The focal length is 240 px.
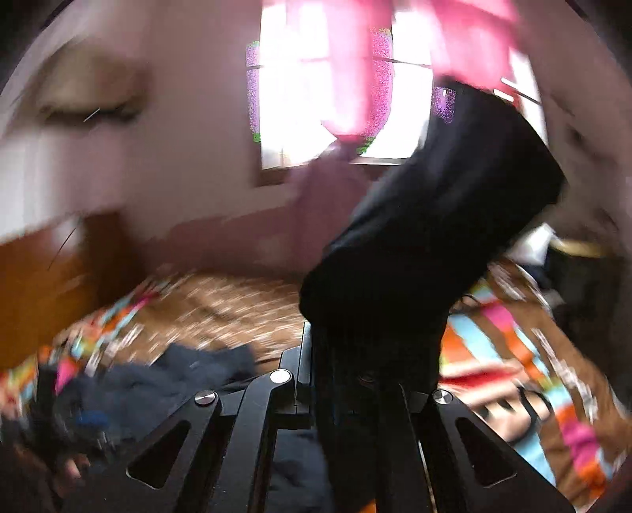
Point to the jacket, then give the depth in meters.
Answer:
(166,379), 0.388 meters

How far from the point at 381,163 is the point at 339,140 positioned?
0.763ft

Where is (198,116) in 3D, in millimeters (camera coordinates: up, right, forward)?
(830, -672, 1036)

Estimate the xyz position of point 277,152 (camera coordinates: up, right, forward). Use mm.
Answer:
(553, -201, 1076)

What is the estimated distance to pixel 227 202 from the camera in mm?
1151

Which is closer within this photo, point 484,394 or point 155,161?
point 484,394

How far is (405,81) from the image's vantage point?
0.868 m

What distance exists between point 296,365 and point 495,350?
75.2 centimetres

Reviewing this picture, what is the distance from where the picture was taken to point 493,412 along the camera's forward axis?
1.111ft

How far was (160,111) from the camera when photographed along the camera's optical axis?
3.349 ft

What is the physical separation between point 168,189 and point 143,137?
450 mm

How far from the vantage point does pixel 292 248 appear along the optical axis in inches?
44.74

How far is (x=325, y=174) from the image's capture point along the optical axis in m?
1.036

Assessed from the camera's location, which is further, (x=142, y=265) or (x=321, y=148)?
(x=142, y=265)

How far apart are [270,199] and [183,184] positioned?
1.759ft

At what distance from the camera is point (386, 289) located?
9.0cm

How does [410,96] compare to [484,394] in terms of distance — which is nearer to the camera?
[484,394]

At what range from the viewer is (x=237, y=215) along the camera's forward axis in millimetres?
1163
